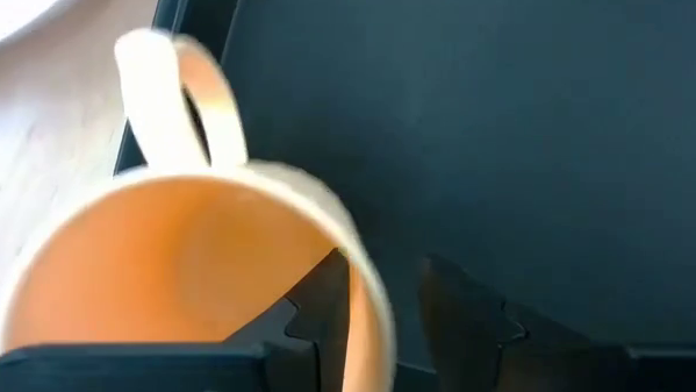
<question>distance from camera to the spot at (325, 263)?
A: 349 millimeters
B: 94 millimeters
C: 181 millimeters
D: 49 millimeters</question>
<answer>B</answer>
<question>How far does the spot at (459, 144) lie from the point of view of this shot?
A: 212 millimeters
B: 136 millimeters
C: 331 millimeters</question>
<answer>A</answer>
<question>depth from camera for the spot at (690, 206)
A: 500 millimeters
B: 228 millimeters</question>
<answer>B</answer>
<question>At what distance from the camera does the spot at (542, 259) appear?
A: 326 millimeters
B: 220 millimeters</question>
<answer>B</answer>
<question>What's the straight distance from the spot at (639, 61) over to the spot at (690, 206)?
A: 175 millimeters
B: 95 millimeters</question>
<answer>B</answer>
<question>From this vantage point, how far off is the spot at (492, 193)?
A: 312 millimeters
B: 102 millimeters
C: 148 millimeters
D: 215 millimeters</question>
<answer>D</answer>
<question>Report the point-to-point distance between the spot at (542, 259) and the spot at (325, 263).
A: 281 millimeters
B: 175 millimeters</question>
<answer>B</answer>
<question>Find the distance between the spot at (639, 61) and the camera.
A: 218 millimeters
B: 101 millimeters
C: 47 millimeters
D: 22 millimeters</question>
<answer>A</answer>
